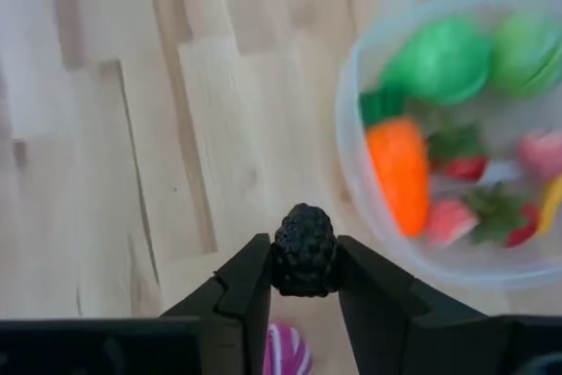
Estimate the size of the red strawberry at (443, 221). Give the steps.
Real size ≈ 2.9 cm
Edges: (425, 233), (467, 208)
Apparent size = √((467 - 425)² + (233 - 208)²) = 49 px
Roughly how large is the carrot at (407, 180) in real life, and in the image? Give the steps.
Real size ≈ 6.5 cm
Edges: (388, 120), (422, 228)
Apparent size = √((422 - 388)² + (228 - 120)²) = 113 px
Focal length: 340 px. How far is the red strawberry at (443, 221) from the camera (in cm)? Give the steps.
Distance from the camera = focal length · real size / apparent size = 340 · 2.9 / 49 = 20.1 cm
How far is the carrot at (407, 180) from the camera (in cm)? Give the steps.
Distance from the camera = focal length · real size / apparent size = 340 · 6.5 / 113 = 19.6 cm
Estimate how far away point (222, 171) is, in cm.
23.6
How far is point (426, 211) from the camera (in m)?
0.192
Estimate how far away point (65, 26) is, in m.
0.255
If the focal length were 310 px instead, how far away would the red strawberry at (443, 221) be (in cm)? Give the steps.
Distance from the camera = focal length · real size / apparent size = 310 · 2.9 / 49 = 18.3 cm
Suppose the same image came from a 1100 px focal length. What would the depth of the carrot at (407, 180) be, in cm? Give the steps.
Distance from the camera = focal length · real size / apparent size = 1100 · 6.5 / 113 = 63.3 cm
